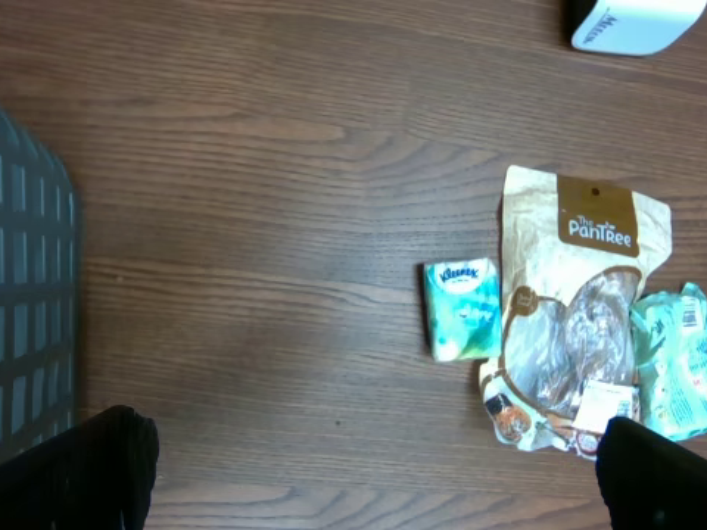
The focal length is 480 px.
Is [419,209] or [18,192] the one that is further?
[419,209]

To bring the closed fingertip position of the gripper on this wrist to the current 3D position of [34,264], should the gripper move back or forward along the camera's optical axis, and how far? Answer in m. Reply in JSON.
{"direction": "forward", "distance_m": 0.164}

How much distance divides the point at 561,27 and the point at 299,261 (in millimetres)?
303

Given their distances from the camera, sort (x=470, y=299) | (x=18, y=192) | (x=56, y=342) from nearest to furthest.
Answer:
(x=18, y=192) < (x=56, y=342) < (x=470, y=299)

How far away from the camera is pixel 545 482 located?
393 millimetres

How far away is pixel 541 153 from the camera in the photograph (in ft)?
1.314

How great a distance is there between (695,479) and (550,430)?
1.086 ft

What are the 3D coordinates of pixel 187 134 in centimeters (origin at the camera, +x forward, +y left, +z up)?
(37.0, 12.6, 10.0)

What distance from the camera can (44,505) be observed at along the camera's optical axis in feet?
0.227

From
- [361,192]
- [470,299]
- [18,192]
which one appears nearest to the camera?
[18,192]

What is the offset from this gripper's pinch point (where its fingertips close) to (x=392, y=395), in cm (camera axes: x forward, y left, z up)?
(28.6, -2.9, -7.0)

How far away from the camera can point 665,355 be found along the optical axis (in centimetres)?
38.1

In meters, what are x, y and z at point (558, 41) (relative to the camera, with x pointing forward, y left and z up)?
(0.405, -0.178, 0.193)

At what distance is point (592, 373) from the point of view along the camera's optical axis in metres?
0.364

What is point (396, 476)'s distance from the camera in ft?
1.246

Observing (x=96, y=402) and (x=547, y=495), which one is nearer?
(x=96, y=402)

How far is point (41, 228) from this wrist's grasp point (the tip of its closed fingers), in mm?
255

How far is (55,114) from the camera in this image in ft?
1.182

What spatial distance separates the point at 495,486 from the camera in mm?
388

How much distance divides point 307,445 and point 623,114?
0.389 m

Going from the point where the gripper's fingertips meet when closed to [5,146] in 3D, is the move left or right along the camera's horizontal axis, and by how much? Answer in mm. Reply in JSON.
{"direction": "left", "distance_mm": 165}

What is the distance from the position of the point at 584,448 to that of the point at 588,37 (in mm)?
334

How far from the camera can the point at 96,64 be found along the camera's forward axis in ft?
1.196

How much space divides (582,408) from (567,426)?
0.059ft

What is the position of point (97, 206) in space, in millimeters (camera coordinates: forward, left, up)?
(361, 190, 43)

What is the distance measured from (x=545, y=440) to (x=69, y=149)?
42.4 centimetres

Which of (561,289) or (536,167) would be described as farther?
(536,167)
